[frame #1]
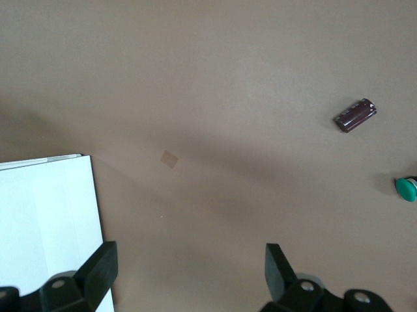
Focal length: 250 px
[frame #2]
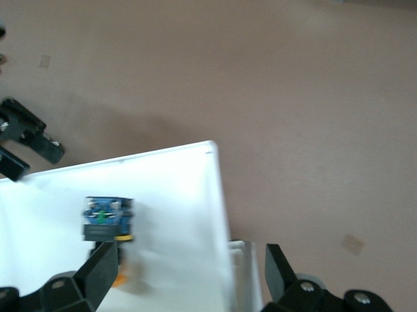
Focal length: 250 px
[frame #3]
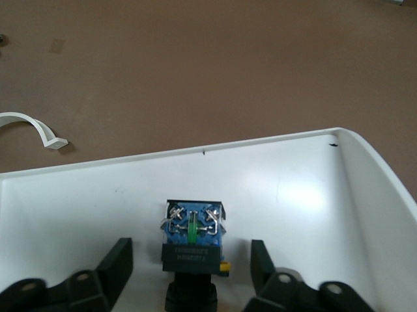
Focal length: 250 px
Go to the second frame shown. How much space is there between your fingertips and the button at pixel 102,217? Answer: 11.0 cm
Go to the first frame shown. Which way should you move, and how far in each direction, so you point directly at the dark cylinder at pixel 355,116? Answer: right: 23.4 cm, up: 9.6 cm
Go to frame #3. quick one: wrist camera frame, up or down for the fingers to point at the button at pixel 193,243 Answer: up
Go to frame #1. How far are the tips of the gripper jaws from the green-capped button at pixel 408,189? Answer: 38.3 cm
